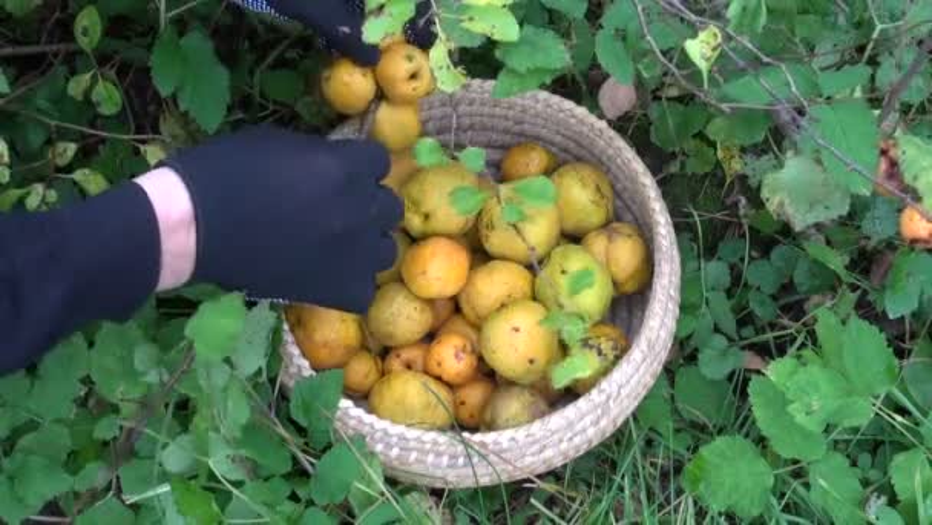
the black glove at <290, 215> - width (cm): 11.9
the woven basket rim breadth (cm): 30.3
width of the green leaf at <848, 140> (cm): 4.7
